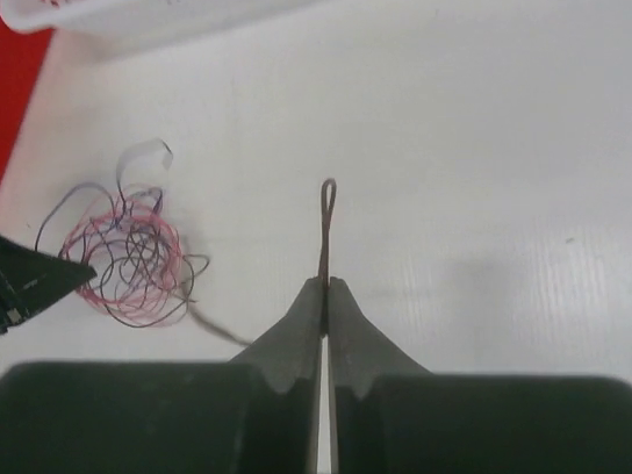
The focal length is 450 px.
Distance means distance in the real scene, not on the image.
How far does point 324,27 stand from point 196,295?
299 mm

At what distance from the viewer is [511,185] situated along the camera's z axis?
1.216 feet

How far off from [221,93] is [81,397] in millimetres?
485

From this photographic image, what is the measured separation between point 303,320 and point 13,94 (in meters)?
0.608

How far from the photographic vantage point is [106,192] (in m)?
0.524

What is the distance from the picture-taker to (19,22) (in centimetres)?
43.8

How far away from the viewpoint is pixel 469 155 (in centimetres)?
38.5

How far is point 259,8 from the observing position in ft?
1.552

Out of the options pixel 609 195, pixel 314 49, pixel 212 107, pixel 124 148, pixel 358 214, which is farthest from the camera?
pixel 124 148

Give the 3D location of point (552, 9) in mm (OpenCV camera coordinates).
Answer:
(201, -193, 375)

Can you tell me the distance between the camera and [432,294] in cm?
38.3

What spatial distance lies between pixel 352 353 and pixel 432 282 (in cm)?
31.4

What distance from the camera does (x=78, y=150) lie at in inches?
21.48

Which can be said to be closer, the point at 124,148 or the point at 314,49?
the point at 314,49

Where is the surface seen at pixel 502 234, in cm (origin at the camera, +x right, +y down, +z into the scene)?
(15.4, -0.3, 36.8)

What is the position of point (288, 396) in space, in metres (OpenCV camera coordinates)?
(-0.002, 0.015, 0.042)

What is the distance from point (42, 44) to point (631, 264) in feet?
2.214

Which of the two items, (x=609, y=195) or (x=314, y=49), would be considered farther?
(x=314, y=49)

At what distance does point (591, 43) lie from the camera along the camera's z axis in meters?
0.362

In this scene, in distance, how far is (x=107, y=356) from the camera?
0.502 metres

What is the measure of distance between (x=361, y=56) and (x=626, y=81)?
225 mm

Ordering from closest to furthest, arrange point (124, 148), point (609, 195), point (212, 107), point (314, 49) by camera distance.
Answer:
point (609, 195)
point (314, 49)
point (212, 107)
point (124, 148)

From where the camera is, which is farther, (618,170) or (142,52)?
(142,52)
